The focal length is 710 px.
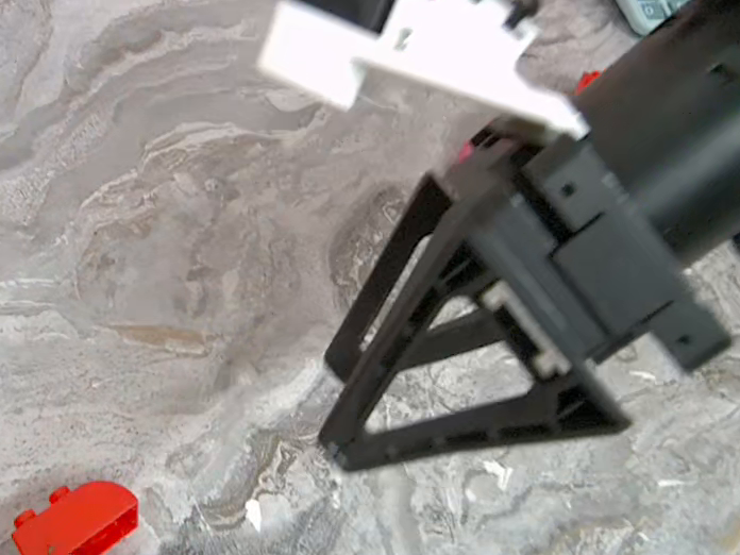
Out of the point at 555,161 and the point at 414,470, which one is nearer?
the point at 555,161

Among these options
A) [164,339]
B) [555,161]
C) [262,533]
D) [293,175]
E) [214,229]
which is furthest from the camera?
[293,175]

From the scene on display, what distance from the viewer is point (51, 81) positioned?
414 millimetres

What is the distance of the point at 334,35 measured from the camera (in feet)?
0.636

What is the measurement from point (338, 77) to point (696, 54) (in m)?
0.091

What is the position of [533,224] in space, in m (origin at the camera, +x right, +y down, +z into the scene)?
(0.037, -0.012, 0.188)

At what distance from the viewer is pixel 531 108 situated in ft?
0.669

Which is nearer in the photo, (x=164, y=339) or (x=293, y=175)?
(x=164, y=339)

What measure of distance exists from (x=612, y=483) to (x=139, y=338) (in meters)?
0.234

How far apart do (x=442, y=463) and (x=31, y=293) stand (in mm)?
216

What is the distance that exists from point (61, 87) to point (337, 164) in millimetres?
175

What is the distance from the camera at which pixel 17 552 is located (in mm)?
272

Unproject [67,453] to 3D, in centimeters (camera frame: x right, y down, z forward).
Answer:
(-13.6, 7.5, 29.9)

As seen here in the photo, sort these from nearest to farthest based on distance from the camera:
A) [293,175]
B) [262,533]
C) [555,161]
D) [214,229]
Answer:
[555,161] < [262,533] < [214,229] < [293,175]

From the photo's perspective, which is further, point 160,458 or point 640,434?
point 640,434

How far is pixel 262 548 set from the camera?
304 millimetres

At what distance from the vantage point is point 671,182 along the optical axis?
0.668 feet

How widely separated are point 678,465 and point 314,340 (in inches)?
7.18

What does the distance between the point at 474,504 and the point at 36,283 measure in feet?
0.769

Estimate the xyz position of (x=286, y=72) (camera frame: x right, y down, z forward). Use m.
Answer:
(-0.024, -0.051, 0.195)

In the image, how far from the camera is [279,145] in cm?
43.3

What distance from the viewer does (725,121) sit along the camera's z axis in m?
0.202

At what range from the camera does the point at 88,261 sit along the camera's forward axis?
35.5cm
